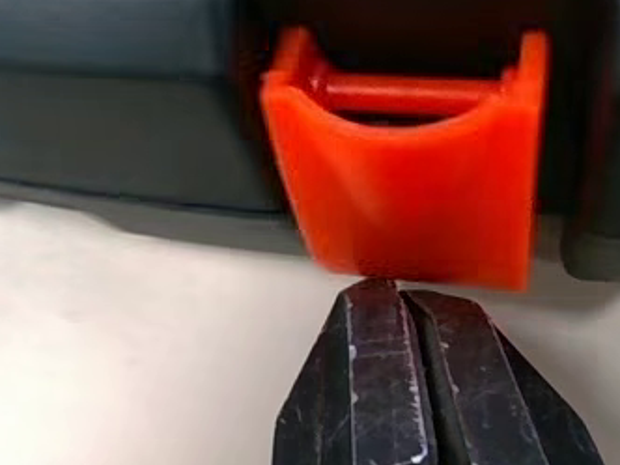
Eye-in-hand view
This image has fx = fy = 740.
Q: Give me the direct distance from the orange latch at pixel (400,176) to the spot at (303,370). [mm] Return JSON.
A: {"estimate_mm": 23}
Q: What distance is the spot at (415,135) from the camera at? [mm] Return JSON.
A: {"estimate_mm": 68}
Q: How far off is the spot at (279,21) from the spot at (432,191)? [mm] Return JSON.
A: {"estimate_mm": 22}
Q: Tell me how far into the scene the orange latch at pixel (400,176) sits, measured from the camera. [mm] Return JSON.
A: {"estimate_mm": 71}
Q: Find the real distance, not the image one, between the spot at (415,135) and the spot at (436,197). [mm] Return JSON.
A: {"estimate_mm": 8}
Q: Give an estimate of the distance between the spot at (600,239) and the spot at (357,352). [mm] Return JSON.
A: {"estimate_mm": 31}
